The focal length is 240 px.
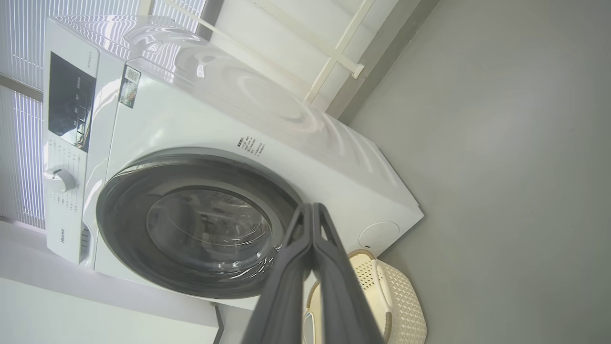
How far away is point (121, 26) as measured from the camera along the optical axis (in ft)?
1.419

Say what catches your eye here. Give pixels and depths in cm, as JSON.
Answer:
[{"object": "control panel", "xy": [69, 105], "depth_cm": 39.4}]

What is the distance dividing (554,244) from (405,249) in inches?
12.20

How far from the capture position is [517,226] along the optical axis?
43.4 cm

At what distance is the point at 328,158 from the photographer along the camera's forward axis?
541mm

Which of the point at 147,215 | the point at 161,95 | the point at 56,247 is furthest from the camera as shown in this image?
the point at 56,247

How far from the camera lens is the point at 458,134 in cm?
64.1

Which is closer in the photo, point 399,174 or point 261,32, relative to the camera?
point 399,174

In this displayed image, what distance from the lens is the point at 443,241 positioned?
55.7 cm

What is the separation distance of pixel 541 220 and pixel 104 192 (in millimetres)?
824

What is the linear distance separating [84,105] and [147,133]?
0.108m

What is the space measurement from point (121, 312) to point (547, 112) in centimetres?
224.9

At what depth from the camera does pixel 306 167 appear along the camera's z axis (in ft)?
1.619

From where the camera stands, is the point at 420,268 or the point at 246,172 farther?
the point at 420,268

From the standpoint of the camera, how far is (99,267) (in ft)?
2.113

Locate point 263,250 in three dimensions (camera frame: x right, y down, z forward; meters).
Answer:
(-0.113, 0.163, 0.639)

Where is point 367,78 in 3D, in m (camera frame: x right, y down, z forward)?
(0.312, -0.558, 1.160)

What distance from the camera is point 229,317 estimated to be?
1636mm
